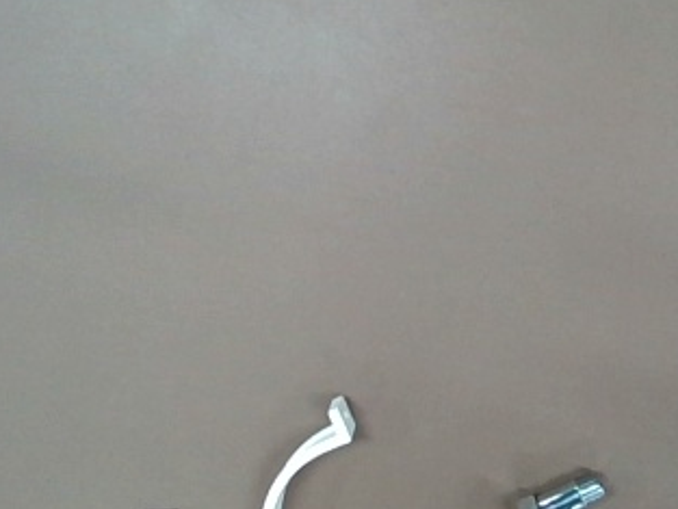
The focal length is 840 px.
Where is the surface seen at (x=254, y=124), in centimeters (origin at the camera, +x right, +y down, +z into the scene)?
(-5.4, -8.7, 57.8)

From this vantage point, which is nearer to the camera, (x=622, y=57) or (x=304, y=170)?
(x=622, y=57)

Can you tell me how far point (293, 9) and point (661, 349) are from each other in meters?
0.332

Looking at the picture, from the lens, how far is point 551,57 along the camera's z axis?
52.8cm

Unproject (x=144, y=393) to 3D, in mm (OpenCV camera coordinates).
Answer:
(-133, 97, 621)

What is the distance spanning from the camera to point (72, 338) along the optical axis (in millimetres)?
628

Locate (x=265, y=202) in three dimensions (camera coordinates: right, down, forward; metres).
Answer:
(-0.047, -0.035, 0.583)

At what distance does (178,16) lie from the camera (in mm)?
580

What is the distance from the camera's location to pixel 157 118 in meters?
0.593

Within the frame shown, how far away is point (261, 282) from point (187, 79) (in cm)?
14.5

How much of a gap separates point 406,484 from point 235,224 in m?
0.214

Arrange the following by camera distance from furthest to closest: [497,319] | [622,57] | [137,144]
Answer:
[137,144] > [497,319] > [622,57]

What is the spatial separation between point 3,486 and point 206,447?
0.156 meters

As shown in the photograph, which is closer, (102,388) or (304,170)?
(304,170)

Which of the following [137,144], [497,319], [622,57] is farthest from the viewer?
[137,144]

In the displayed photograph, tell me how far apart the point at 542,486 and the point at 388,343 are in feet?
0.475

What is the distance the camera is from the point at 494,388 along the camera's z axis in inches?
22.20

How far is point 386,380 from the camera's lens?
58.0cm

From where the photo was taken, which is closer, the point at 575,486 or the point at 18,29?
the point at 575,486

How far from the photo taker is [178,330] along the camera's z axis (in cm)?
60.9

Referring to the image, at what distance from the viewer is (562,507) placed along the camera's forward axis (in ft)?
1.786

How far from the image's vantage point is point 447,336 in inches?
22.32

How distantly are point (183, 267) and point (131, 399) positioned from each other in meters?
0.103
